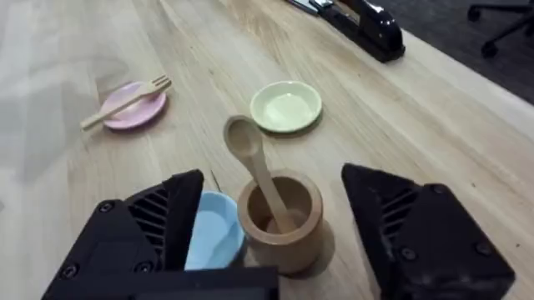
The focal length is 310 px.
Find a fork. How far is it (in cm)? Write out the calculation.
Pixel: (154, 87)
Edge pixels: (80, 123), (169, 79)
Size in pixels = √((169 - 80)² + (123 - 79)²) = 99 px
True size ≈ 11.2 cm
Distance = focal length · true size / size in pixels = 310 · 11.2 / 99 = 35.1 cm
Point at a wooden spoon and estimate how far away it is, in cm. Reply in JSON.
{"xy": [242, 132], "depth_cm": 20.6}
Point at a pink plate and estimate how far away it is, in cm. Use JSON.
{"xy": [138, 113], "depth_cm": 36.3}
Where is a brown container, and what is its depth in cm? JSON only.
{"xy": [288, 250], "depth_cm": 19.7}
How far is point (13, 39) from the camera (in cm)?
53.0
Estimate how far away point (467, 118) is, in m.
0.307
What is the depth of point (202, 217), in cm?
26.8
